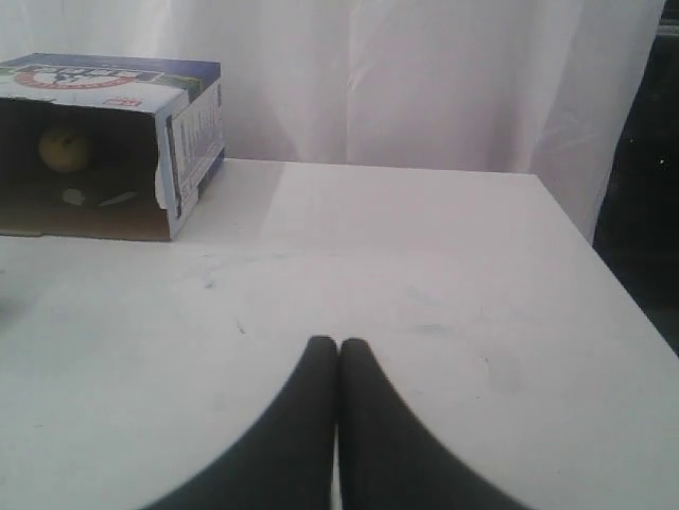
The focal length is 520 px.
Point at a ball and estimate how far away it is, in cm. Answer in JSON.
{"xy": [63, 149], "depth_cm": 65.2}
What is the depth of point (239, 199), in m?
0.637
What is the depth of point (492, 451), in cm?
33.1
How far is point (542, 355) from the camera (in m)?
0.413
